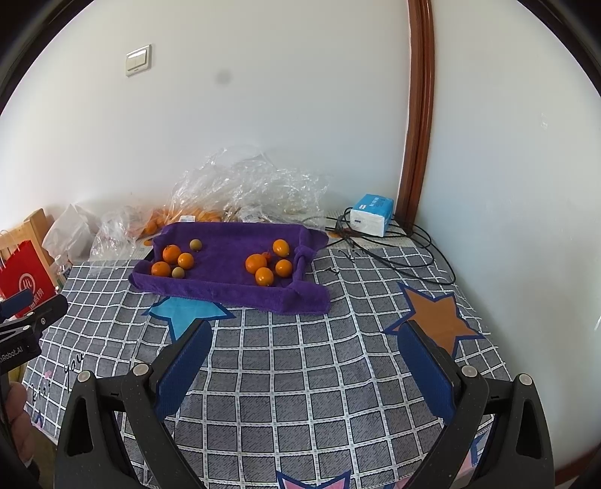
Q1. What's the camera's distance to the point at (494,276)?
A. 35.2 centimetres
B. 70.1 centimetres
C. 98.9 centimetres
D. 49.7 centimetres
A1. A. 35.2 centimetres

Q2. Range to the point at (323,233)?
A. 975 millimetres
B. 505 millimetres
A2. B. 505 millimetres

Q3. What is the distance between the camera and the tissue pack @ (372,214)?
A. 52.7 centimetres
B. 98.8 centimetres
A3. A. 52.7 centimetres

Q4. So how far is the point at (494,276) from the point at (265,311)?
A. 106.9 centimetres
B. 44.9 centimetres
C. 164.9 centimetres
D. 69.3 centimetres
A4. B. 44.9 centimetres

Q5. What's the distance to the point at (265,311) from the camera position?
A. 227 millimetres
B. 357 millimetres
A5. B. 357 millimetres

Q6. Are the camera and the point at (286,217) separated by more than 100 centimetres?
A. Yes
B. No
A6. B. No

